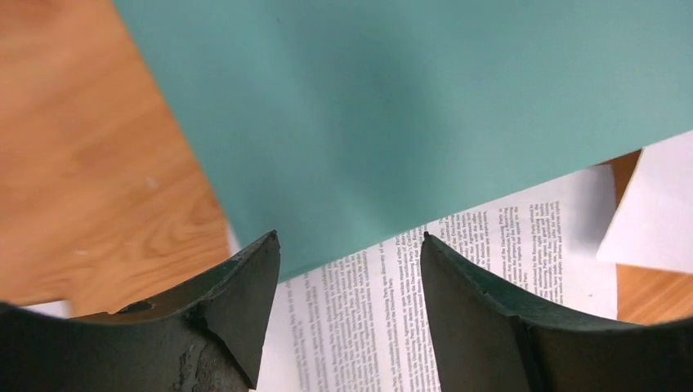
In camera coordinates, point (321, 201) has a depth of 24.2 cm.
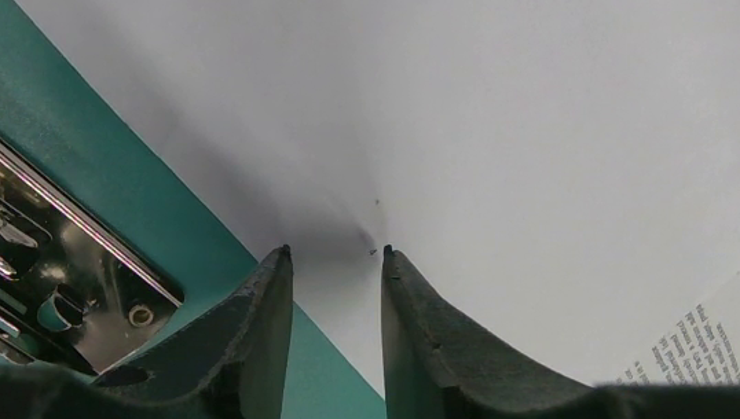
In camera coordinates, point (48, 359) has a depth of 13.5 cm.
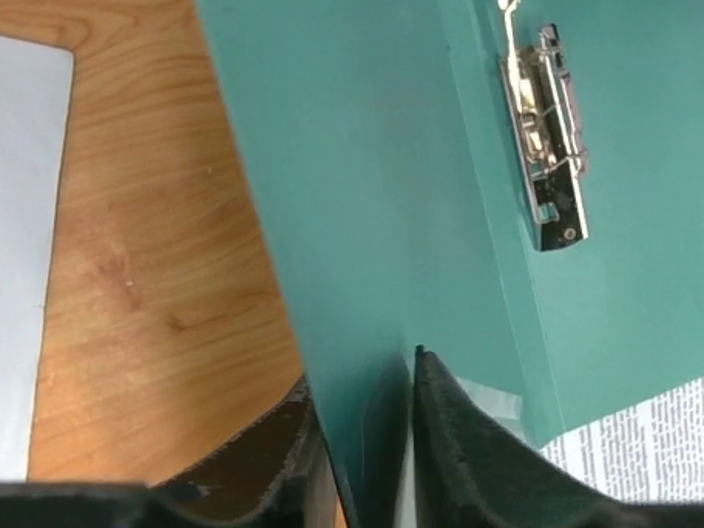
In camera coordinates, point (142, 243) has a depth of 28.8 cm.
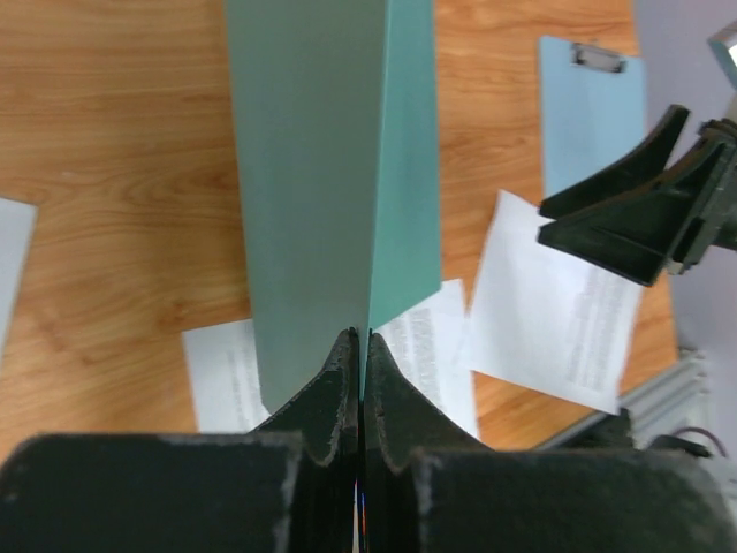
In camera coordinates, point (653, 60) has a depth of 73.2 cm.
